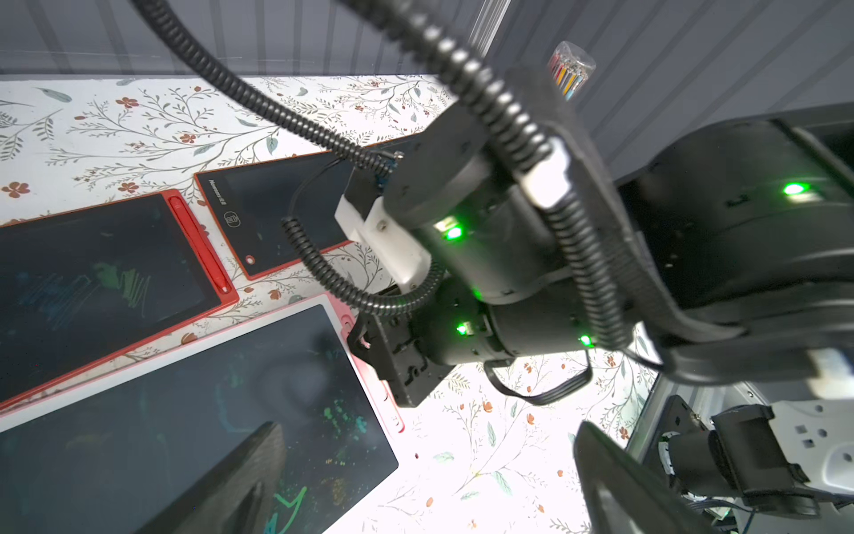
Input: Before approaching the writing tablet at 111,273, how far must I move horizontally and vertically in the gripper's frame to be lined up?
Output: Move the gripper 27.3 centimeters left and 3.3 centimeters down.
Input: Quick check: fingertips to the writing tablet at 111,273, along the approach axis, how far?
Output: Something like 16.6 centimeters.
